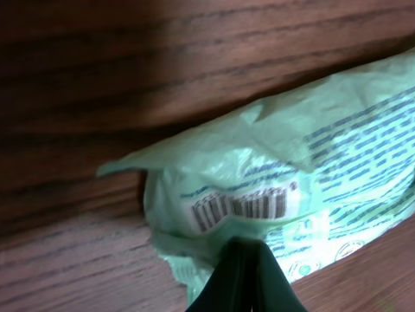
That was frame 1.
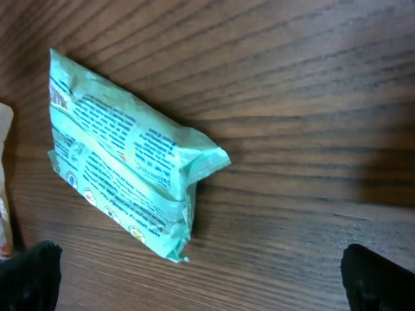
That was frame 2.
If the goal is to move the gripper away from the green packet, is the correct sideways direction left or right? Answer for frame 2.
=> right
